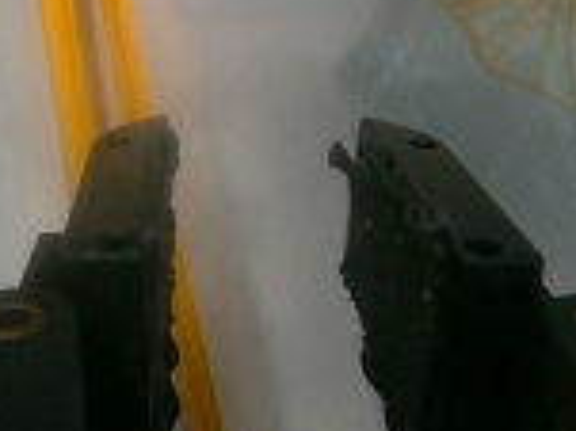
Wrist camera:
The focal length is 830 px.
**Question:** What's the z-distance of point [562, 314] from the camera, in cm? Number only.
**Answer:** 8

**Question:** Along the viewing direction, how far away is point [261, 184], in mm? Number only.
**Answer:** 140

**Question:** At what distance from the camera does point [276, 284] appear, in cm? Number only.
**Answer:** 13

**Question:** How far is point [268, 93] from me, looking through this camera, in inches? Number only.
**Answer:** 6

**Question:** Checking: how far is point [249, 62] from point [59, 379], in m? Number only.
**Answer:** 0.10

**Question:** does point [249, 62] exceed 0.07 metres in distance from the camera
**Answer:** Yes.

